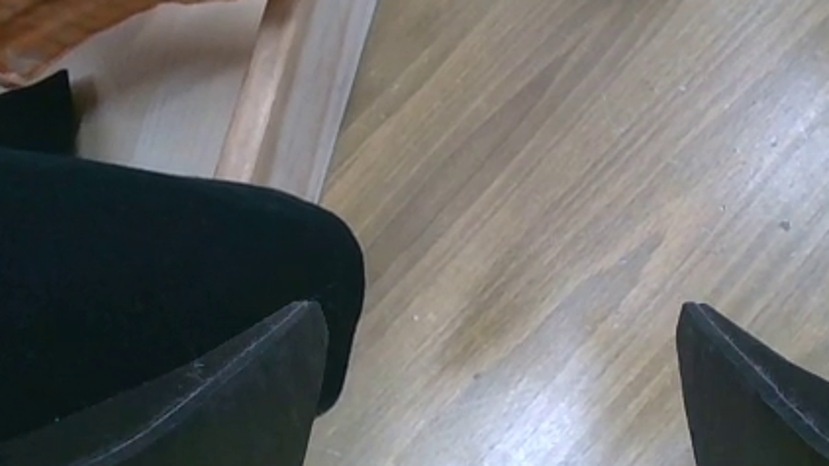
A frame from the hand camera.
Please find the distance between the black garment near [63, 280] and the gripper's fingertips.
I estimate 8.8 centimeters.

